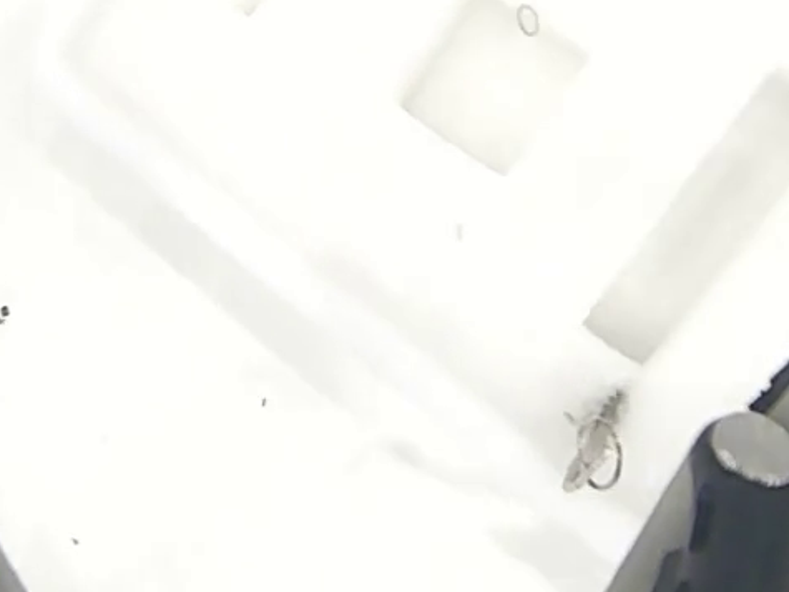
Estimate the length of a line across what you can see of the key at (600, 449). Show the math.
Physical size ≈ 3.3 cm
Opposite edges: (589, 487), (620, 387)
Size in pixels = sqrt((620 - 589)^2 + (487 - 387)^2) = 105 px
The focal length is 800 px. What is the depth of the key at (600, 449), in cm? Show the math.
Distance = focal length * physical size / size in pixels = 800 * 3.3 / 105 = 25.1 cm
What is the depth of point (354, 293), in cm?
27.2
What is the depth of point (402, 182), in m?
0.271
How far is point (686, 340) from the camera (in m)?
0.239
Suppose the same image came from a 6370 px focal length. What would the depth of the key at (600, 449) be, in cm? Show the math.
Distance = focal length * physical size / size in pixels = 6370 * 3.3 / 105 = 200.2 cm
